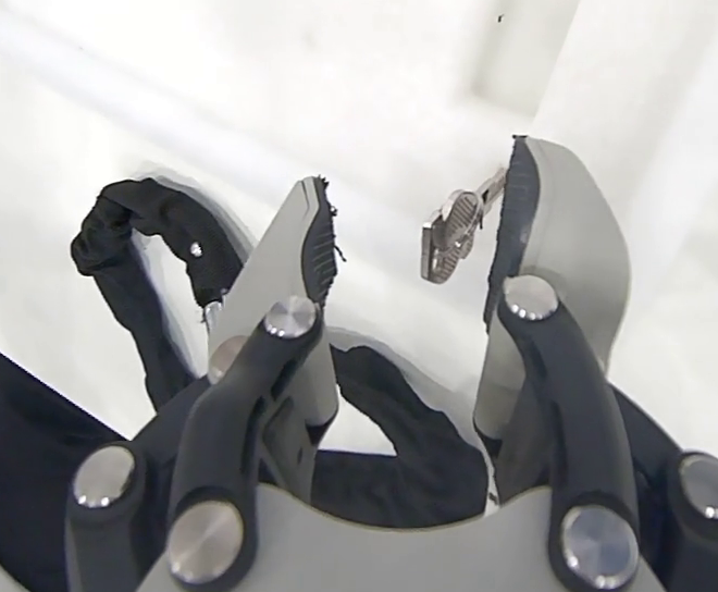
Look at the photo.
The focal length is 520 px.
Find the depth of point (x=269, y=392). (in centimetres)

8.1cm from the camera.

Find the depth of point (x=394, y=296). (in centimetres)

22.7cm from the camera.

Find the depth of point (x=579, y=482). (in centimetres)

6.4cm from the camera.

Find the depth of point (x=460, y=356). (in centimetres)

22.6cm from the camera.

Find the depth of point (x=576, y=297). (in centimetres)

8.4cm from the camera.

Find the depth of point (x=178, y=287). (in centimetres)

29.8cm from the camera.

